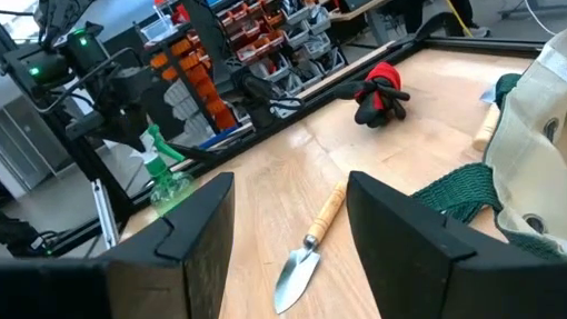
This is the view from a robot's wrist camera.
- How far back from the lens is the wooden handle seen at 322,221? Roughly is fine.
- 39 centimeters.
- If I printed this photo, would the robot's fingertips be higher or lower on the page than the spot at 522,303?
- Higher.
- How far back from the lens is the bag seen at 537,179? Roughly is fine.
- 16 centimeters.
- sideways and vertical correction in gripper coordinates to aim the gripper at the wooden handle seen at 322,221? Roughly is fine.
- Right 6 centimeters, down 18 centimeters.
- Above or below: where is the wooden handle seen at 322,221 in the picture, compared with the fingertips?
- Below.
